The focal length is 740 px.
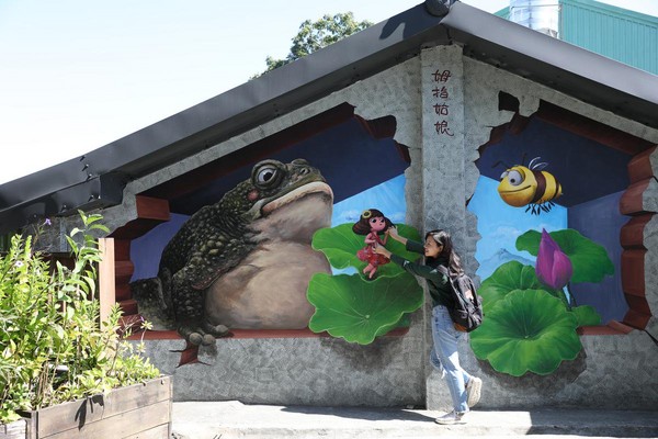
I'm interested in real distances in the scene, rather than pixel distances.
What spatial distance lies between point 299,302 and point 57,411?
3.72 meters

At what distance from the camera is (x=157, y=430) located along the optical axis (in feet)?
14.9

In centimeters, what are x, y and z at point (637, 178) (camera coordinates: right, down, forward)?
(296, -39, 711)

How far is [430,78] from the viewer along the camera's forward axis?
23.2ft

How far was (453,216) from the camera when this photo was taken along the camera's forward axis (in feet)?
22.9

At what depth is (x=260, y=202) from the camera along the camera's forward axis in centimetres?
745

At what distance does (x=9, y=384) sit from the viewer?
3807 mm

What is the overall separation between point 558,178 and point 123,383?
4.67 m

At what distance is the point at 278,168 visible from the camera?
7.43m

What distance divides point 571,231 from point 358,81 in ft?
8.32

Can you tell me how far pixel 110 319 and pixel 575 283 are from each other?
4.62m

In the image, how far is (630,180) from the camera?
23.5 feet

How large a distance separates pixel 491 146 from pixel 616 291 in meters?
1.85

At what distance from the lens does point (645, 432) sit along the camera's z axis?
20.9 ft

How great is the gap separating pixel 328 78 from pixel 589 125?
2586 millimetres

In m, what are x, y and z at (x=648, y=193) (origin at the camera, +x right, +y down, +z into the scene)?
(3.00, -0.24, 6.96)

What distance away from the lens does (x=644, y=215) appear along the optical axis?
704 cm

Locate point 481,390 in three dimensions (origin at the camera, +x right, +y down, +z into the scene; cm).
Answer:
(147, 164, 710)
